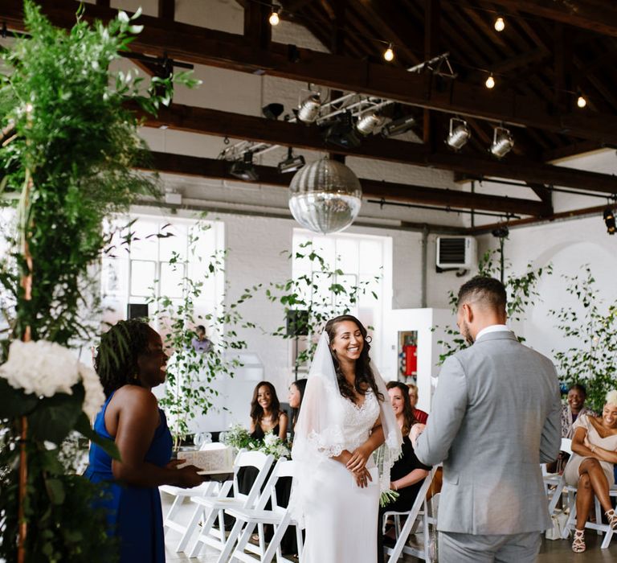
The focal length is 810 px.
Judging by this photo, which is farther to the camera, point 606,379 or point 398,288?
point 398,288

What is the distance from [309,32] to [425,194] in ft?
11.6

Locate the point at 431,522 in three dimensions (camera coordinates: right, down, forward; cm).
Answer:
(96, 187, 629)

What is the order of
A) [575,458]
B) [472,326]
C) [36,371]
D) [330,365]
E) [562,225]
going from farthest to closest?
[562,225], [575,458], [330,365], [472,326], [36,371]

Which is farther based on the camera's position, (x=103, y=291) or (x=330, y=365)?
(x=330, y=365)

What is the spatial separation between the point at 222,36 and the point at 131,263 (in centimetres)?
673

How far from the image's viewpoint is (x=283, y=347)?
13.4 m

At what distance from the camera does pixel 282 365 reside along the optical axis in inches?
527

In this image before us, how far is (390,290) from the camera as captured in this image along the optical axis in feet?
48.1

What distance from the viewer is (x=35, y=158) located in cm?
188

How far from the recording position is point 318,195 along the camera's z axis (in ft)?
18.3

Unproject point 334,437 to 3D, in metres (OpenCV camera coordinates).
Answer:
(0.14, 0.83, 4.33)

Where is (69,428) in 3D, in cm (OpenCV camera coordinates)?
(-52, 32, 178)

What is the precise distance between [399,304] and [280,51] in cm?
843

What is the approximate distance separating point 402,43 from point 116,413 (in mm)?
10499

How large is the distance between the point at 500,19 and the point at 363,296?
7.79 meters

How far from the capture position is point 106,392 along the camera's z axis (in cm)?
293

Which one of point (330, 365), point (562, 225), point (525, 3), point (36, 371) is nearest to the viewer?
point (36, 371)

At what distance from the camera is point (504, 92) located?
7.93 meters

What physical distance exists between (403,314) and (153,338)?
37.8 ft

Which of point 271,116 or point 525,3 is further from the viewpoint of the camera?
point 271,116

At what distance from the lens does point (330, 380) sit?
4.41 meters

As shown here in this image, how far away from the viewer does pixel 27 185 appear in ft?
6.17
